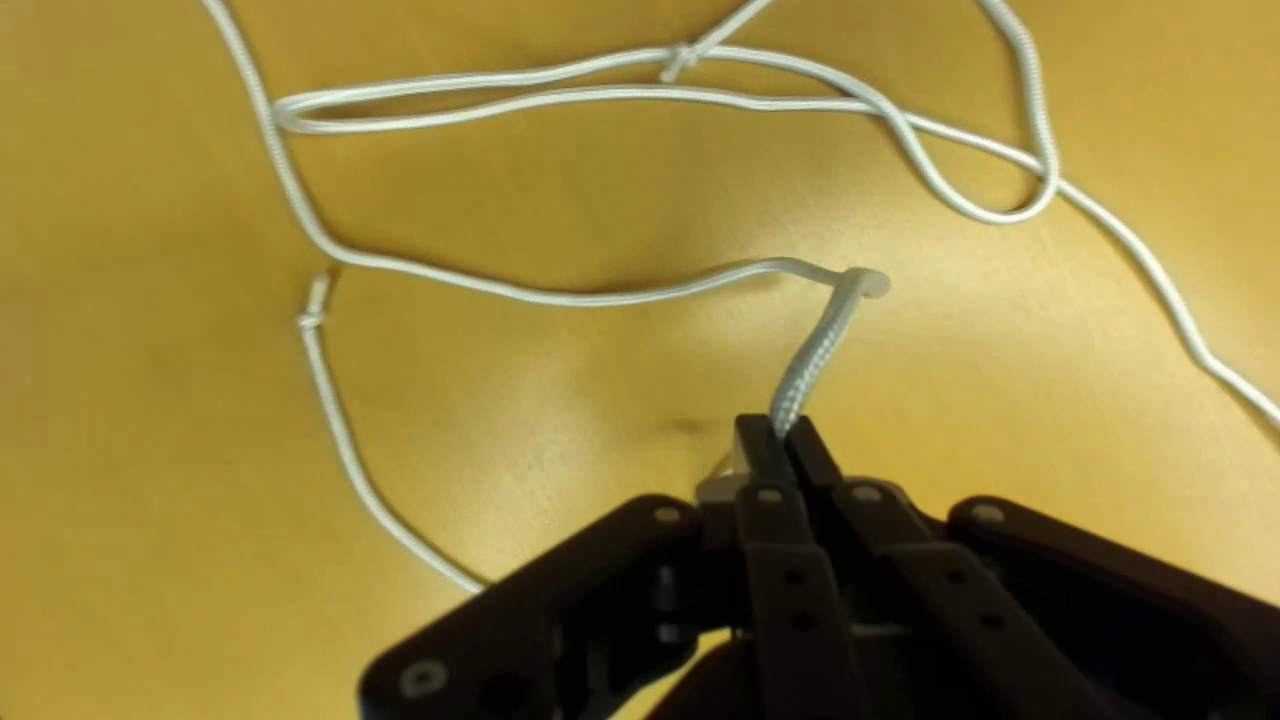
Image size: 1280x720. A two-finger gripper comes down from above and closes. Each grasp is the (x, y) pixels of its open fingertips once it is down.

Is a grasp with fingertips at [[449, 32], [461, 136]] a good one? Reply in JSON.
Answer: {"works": true}

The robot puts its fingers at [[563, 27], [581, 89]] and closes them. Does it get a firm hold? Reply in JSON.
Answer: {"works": false, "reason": "misses"}

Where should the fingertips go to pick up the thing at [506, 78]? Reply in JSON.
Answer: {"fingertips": [[458, 54], [477, 117]]}

